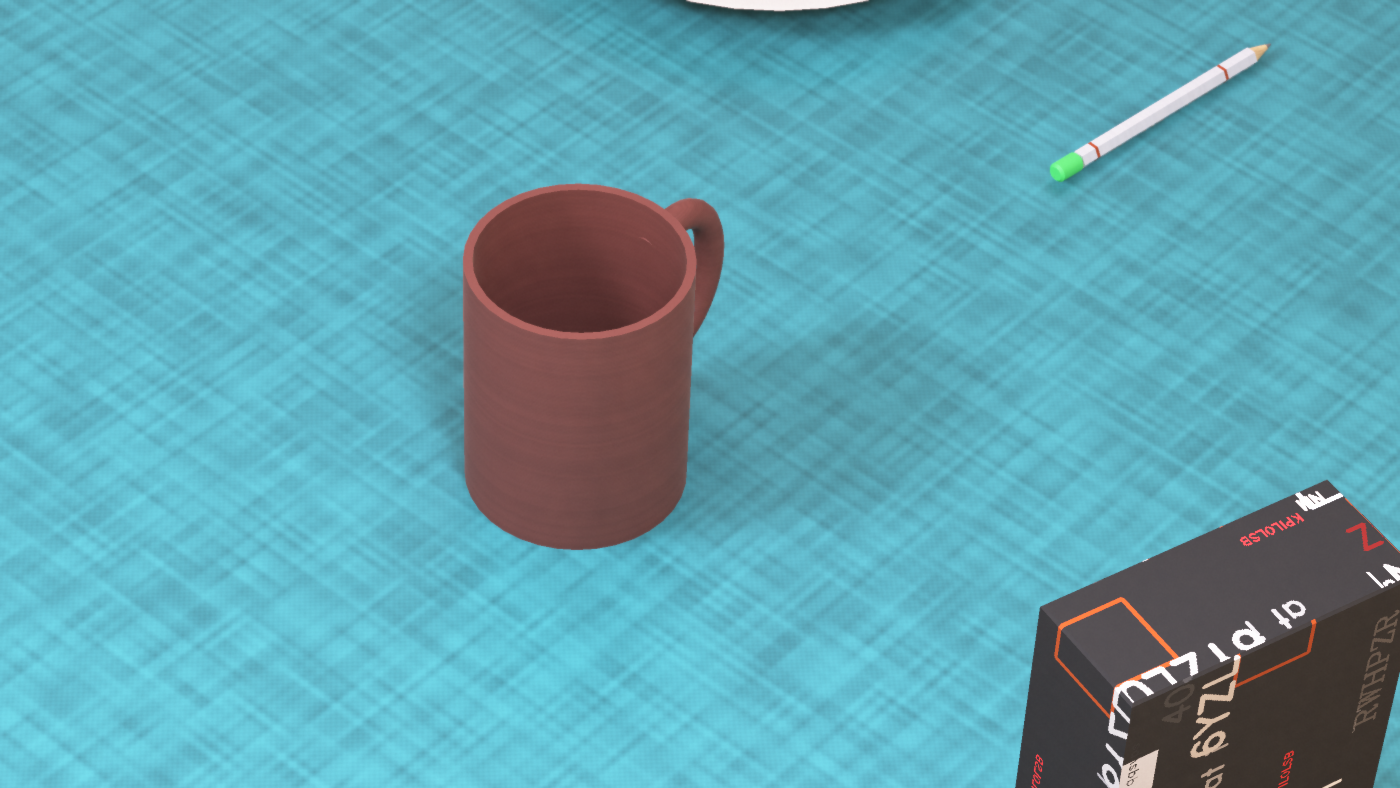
extra depth of the pencil located at x=1155, y=113 over the mug located at x=589, y=398 ... 0.21 meters
lens-to-spot at pixel x=1236, y=516 distance ... 1.32 meters
the spot at pixel x=686, y=17 vs the spot at pixel x=767, y=608 closest ... The spot at pixel x=767, y=608
distance from the mug located at x=589, y=398 to the pencil located at x=1155, y=113 ... 0.31 meters
the spot at pixel x=605, y=528 depth value ... 1.29 meters
estimated 3D distance, the spot at pixel x=767, y=608 to the spot at pixel x=686, y=17 ... 0.30 meters
depth reading for the spot at pixel x=1047, y=586 ... 1.29 meters
